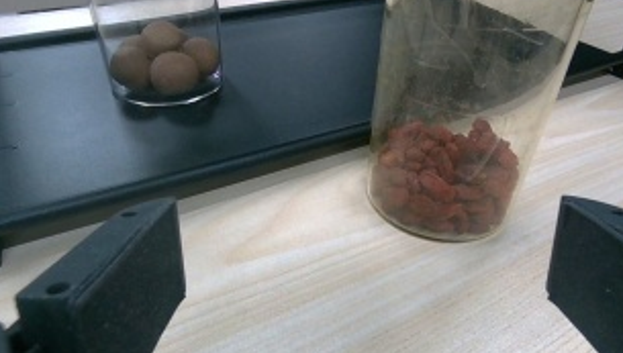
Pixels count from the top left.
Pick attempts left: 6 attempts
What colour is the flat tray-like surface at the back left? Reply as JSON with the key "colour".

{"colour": "black"}

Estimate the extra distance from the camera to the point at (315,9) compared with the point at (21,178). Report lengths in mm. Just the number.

187

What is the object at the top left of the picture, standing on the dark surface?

It is a clear glass container with round balls in it.

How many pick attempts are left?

There are 6 attempts left.

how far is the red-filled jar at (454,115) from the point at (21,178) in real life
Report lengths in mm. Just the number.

178

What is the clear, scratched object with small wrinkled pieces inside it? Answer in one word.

Jar

